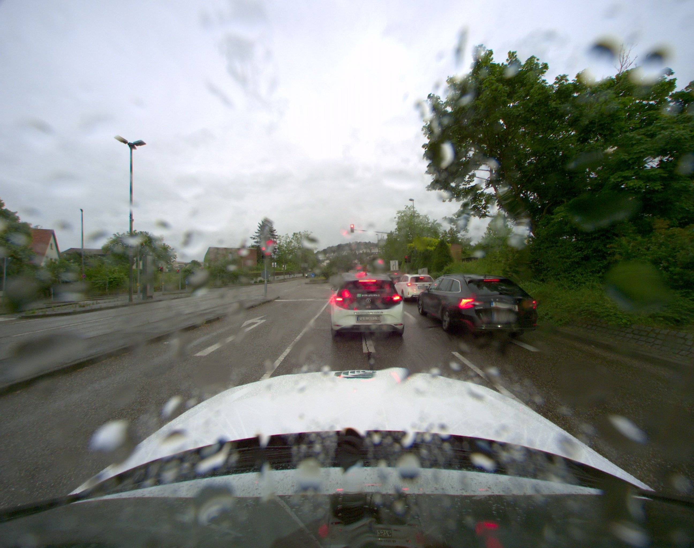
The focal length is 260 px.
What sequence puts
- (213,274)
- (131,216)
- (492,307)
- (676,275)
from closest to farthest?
(492,307), (676,275), (131,216), (213,274)

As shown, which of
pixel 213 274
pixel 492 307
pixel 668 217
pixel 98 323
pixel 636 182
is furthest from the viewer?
pixel 213 274

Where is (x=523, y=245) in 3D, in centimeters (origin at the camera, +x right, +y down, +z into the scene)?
(701, -110, 1063)

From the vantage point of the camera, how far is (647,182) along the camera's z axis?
6.61m

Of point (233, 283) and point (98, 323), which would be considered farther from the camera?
point (233, 283)

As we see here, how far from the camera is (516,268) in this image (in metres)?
10.7

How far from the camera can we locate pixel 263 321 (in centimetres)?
841

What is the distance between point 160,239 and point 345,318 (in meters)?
87.5

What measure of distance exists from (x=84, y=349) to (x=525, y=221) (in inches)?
594

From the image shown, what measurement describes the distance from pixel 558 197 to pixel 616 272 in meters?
3.40

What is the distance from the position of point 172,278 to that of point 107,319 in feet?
125

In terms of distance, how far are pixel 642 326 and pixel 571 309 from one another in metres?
1.76

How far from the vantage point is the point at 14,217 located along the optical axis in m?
28.5

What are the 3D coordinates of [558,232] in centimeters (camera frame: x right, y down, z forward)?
(733, -139, 924)

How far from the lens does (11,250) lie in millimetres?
25783

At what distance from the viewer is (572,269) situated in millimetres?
8509

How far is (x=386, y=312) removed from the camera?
19.1 ft

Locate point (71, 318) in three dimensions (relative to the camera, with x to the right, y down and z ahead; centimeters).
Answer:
(-1118, 181, 1037)

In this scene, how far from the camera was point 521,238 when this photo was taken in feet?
36.3

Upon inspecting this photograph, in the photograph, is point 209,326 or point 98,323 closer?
point 209,326

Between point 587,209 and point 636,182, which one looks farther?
point 587,209

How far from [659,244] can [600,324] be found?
2.76 metres

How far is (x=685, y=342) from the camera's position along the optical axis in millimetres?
4547
